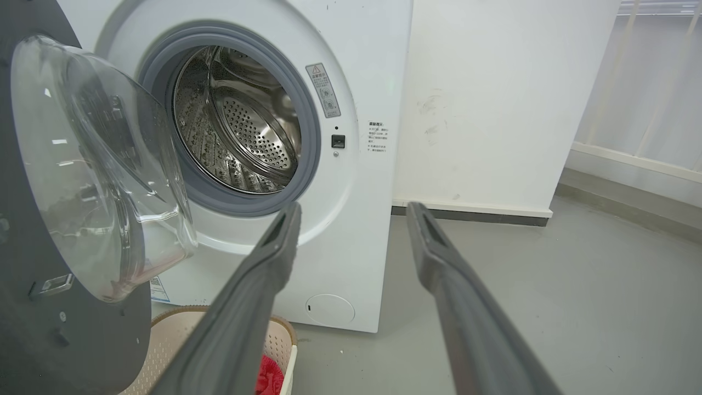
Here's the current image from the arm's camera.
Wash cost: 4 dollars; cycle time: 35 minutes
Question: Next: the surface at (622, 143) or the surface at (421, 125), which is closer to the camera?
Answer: surface at (421, 125)

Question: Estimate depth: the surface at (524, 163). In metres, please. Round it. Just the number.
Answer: 0.99

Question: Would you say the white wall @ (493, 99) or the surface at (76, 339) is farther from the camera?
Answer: white wall @ (493, 99)

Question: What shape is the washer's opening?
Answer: The opening is round.

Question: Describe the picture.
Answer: A gripper points toward a white front-loading washing machine with its door open, beside a basket holding something red on a grey floor.

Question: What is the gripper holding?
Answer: The gripper is open and isn't holding anything.

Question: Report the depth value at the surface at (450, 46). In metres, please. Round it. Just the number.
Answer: 0.85

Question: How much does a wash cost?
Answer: 4 dollars

